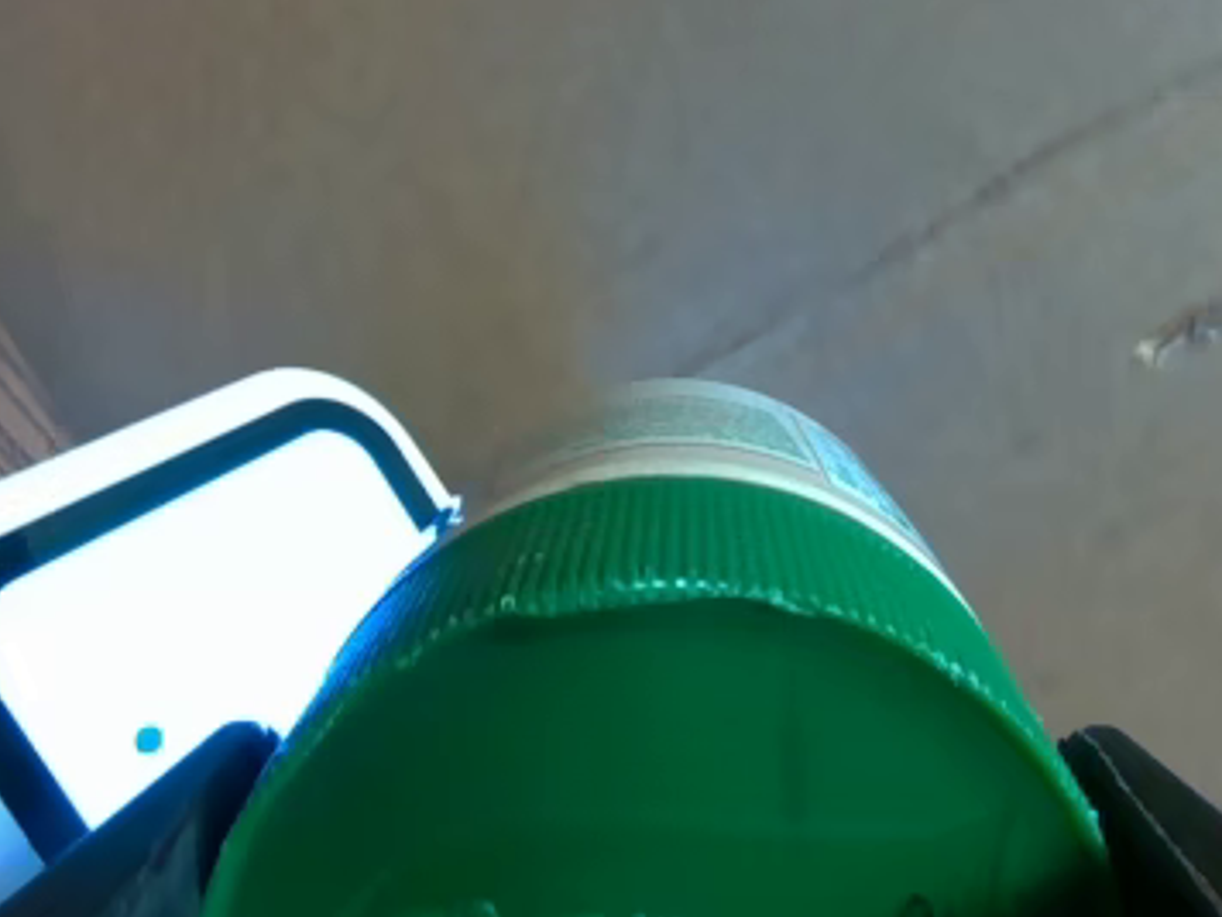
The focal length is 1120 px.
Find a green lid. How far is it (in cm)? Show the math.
Pixel: (664, 774)
Opposite edges: (288, 741), (1043, 737)
Apparent size = √((1043 − 288)² + (741 − 737)²) = 755 px
Real size ≈ 5.0 cm
Distance = focal length × real size / apparent size = 1120 × 5.0 / 755 = 7.4 cm
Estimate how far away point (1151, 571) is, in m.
0.230
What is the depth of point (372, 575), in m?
0.185
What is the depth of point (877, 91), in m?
0.225
